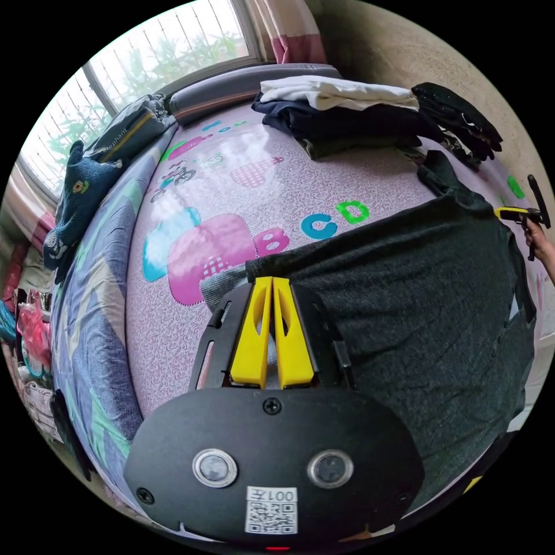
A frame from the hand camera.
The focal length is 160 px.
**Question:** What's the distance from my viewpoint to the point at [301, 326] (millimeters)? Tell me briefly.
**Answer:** That's 85 mm.

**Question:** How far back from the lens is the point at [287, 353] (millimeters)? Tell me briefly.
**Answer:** Roughly 71 mm from the viewpoint.

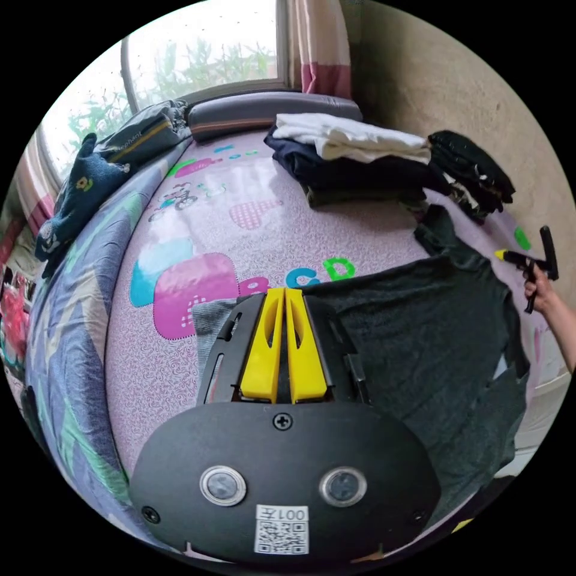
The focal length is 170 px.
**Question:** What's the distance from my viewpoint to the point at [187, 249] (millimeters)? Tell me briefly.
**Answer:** That's 231 mm.

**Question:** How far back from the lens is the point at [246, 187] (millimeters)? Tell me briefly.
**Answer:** Roughly 306 mm from the viewpoint.

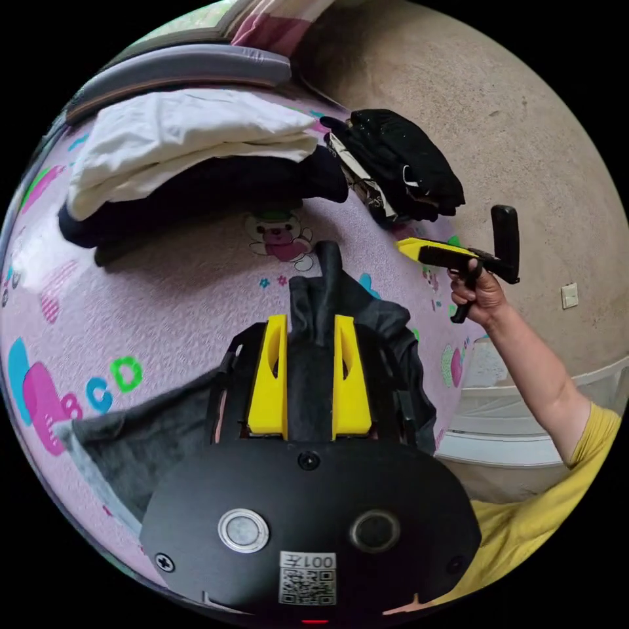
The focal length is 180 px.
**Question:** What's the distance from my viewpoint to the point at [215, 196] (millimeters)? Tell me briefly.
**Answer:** That's 156 mm.

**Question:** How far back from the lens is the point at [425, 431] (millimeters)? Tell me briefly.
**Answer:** Roughly 332 mm from the viewpoint.

